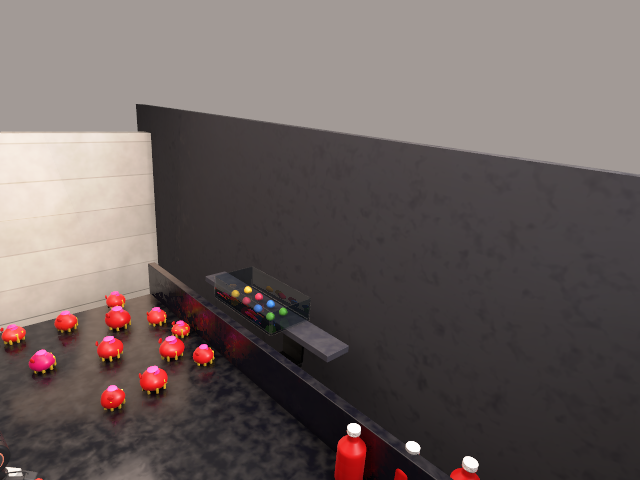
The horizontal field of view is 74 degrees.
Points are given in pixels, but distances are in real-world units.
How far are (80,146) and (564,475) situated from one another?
2.928 meters

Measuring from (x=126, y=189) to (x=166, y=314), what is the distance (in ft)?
3.696

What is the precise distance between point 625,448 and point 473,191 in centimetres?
80.0

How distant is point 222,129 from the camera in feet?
7.441

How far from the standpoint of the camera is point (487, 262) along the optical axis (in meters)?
1.313

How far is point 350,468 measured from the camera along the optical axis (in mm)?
1285

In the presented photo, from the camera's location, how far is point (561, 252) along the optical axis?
1154 millimetres

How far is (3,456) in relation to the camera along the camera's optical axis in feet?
3.059

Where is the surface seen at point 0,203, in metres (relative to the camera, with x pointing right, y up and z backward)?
(-1.851, 0.211, -2.453)

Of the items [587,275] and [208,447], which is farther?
[208,447]

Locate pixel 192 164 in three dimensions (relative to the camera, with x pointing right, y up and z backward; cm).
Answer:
(-77.6, 45.9, -257.5)

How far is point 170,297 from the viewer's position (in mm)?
2257

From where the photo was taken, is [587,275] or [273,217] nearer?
[587,275]

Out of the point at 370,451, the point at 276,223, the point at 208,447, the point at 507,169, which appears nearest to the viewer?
the point at 507,169

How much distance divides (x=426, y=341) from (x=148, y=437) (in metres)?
1.028

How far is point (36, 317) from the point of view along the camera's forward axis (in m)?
2.752

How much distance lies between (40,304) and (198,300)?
1432 millimetres

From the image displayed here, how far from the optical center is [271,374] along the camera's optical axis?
1.657m

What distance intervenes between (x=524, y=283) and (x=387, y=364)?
67.0cm

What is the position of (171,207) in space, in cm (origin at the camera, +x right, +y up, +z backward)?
(-101.6, 22.2, -289.5)

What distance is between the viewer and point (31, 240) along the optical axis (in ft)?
8.571

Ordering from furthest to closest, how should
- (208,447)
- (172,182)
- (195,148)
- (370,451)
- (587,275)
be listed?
(172,182)
(195,148)
(208,447)
(370,451)
(587,275)

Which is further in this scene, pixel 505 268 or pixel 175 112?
pixel 175 112
